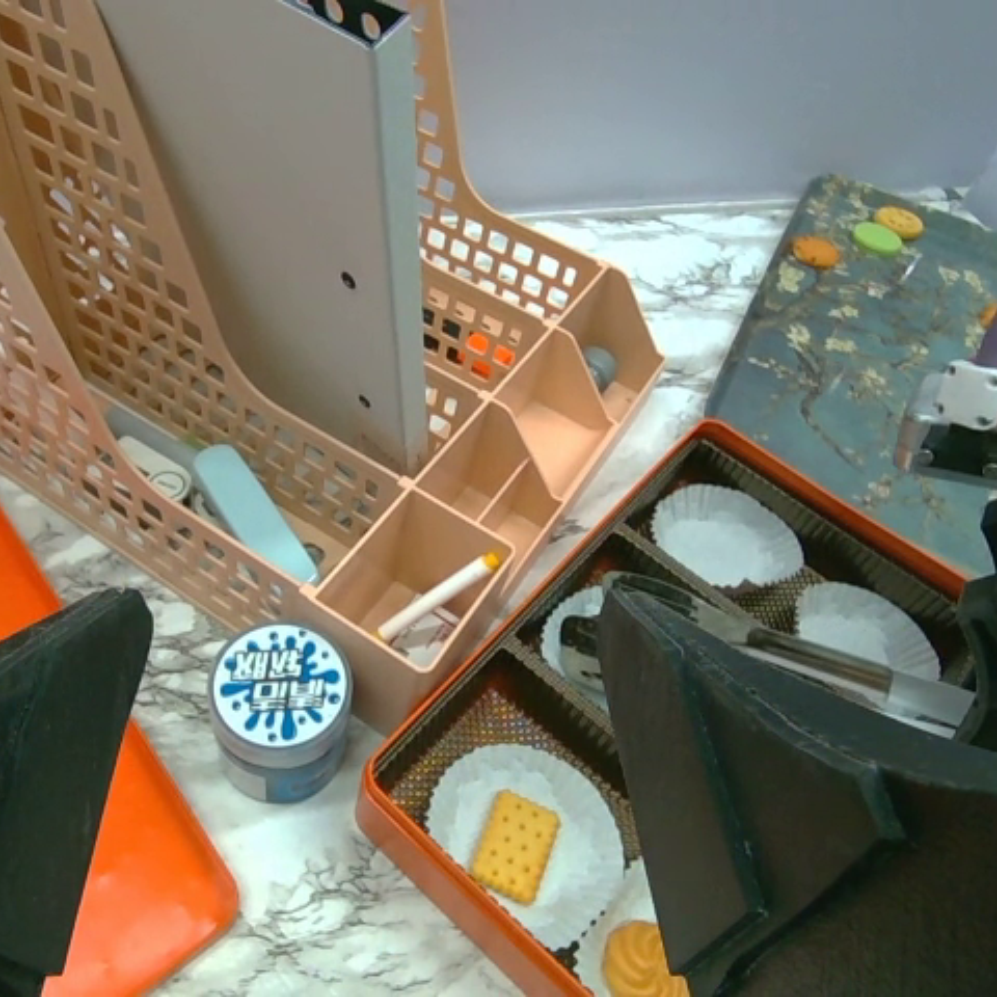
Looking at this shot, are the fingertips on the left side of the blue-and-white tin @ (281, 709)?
no
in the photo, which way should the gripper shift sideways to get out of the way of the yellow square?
left
